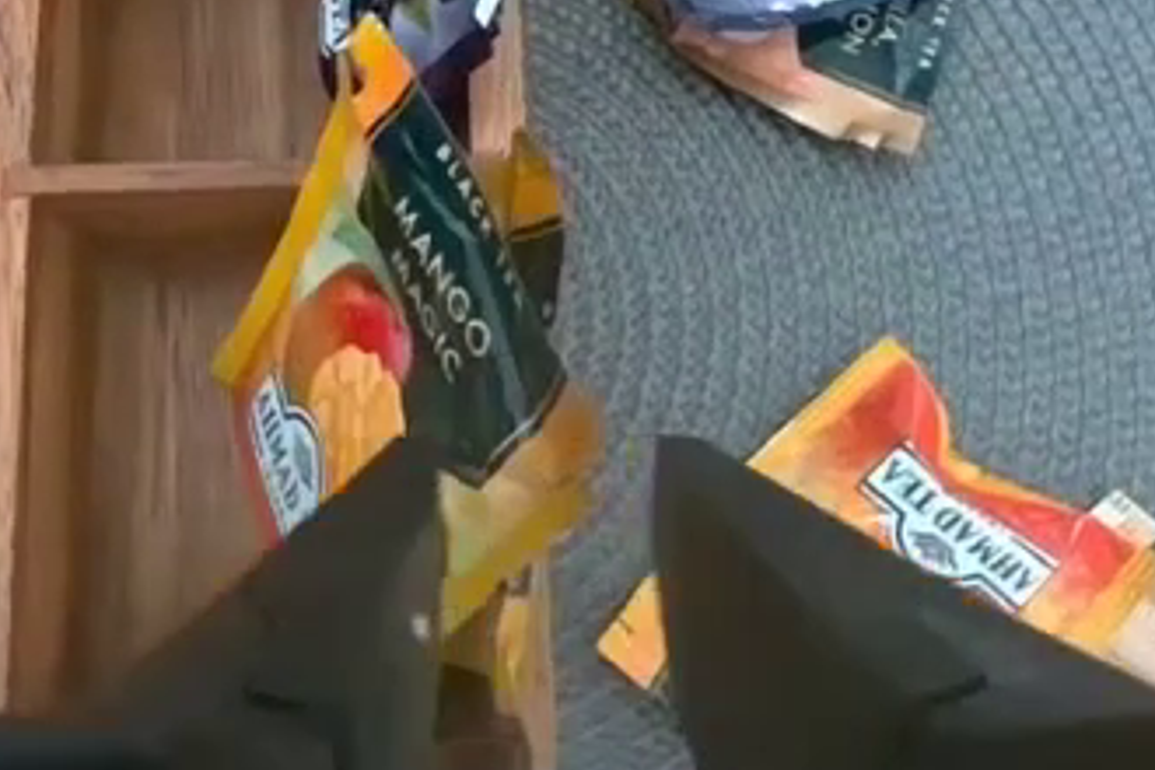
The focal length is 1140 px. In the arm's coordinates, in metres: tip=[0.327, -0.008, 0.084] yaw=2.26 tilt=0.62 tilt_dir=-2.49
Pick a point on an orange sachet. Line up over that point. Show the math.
Orange sachet: pixel (407, 337)
Going straight down, the gripper lands at: (551, 488)
Gap right in the image: about -0.015 m
Gap up in the image: about 0.018 m
Image right, in the arm's axes = (cos(yaw), sin(yaw)) = (cos(2.26), sin(2.26)) = (-0.636, 0.772)
Image up, in the arm's axes = (-sin(yaw), cos(yaw)) = (-0.772, -0.636)
Move = gap right * image right + gap up * image up = -0.015 * (-0.636, 0.772) + 0.018 * (-0.772, -0.636) = (-0.004, -0.023) m
Goal = tip + move = (0.327, -0.008) + (-0.004, -0.023) = (0.323, -0.031) m
Length of the move = sqrt((-0.004)^2 + (-0.023)^2) = 0.023 m
Lined up before the move (within 0.02 m)? 0.023 >= 0.02, so no
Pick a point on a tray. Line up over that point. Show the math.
Tray: pixel (5, 250)
Going straight down, the gripper lands at: (551, 488)
Gap right in the image: about -0.072 m
Gap up in the image: about 0.036 m
Image right, in the arm's axes = (cos(yaw), sin(yaw)) = (cos(2.26), sin(2.26)) = (-0.636, 0.772)
Image up, in the arm's axes = (-sin(yaw), cos(yaw)) = (-0.772, -0.636)
Move = gap right * image right + gap up * image up = -0.072 * (-0.636, 0.772) + 0.036 * (-0.772, -0.636) = (0.018, -0.078) m
Goal = tip + move = (0.327, -0.008) + (0.018, -0.078) = (0.345, -0.086) m
Length of the move = sqrt(0.018^2 + (-0.078)^2) = 0.080 m
Lined up before the move (within 0.02 m)? 0.080 >= 0.02, so no
